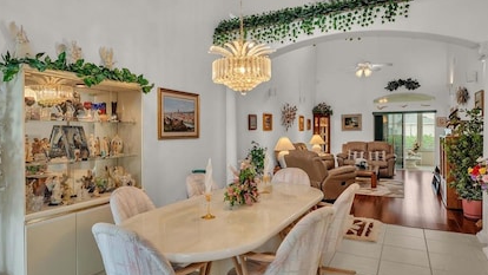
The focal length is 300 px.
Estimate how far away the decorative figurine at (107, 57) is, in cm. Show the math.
Edges: (106, 46), (107, 68)
Actual size ~ 23.4 cm
Size in pixels = sqrt((107 - 106)**2 + (68 - 46)**2) = 22 px
Distance from the camera = focal length * actual size / size in pixels = 300 * 23.4 / 22 = 319.1 cm
